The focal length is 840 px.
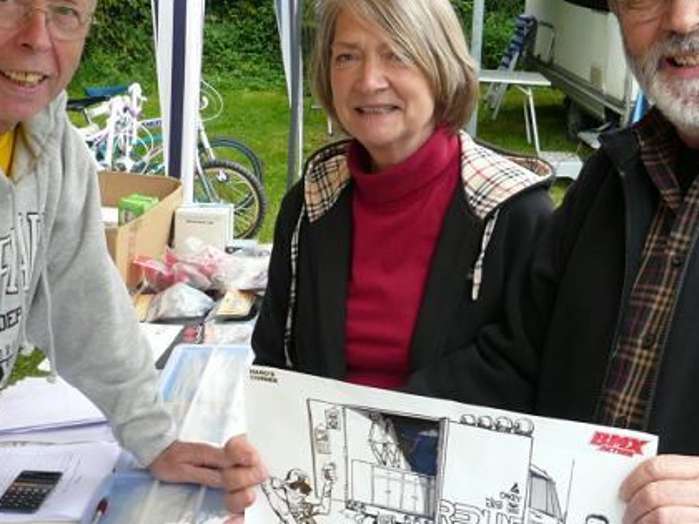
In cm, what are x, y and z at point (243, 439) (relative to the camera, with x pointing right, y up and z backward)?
(-21, -35, -168)

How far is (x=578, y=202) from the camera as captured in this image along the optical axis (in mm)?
1596

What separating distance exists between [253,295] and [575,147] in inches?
365

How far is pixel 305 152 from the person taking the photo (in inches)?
425

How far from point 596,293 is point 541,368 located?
20 centimetres

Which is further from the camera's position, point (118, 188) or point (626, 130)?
point (118, 188)

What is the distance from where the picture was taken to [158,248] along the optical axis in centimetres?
409

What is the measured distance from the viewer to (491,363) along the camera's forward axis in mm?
1668

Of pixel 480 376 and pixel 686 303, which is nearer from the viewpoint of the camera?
pixel 686 303

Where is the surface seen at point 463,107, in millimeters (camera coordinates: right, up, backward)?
(273, 371, -1975)

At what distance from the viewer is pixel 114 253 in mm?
3630

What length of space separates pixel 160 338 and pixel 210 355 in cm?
36

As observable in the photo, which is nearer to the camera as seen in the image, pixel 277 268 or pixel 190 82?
pixel 277 268

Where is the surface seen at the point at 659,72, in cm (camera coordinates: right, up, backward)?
(54, 33, -142)

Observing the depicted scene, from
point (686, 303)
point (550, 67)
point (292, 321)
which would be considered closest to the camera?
point (686, 303)

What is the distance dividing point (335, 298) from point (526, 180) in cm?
50

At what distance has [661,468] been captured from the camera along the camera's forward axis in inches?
47.0

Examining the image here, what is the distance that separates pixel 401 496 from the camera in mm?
1444

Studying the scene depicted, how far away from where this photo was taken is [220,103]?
1281cm

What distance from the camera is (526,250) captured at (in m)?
1.75

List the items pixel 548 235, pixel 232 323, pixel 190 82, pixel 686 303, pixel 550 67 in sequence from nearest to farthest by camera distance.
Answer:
pixel 686 303, pixel 548 235, pixel 232 323, pixel 190 82, pixel 550 67

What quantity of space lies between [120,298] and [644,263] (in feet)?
4.14

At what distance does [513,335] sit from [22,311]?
105 centimetres
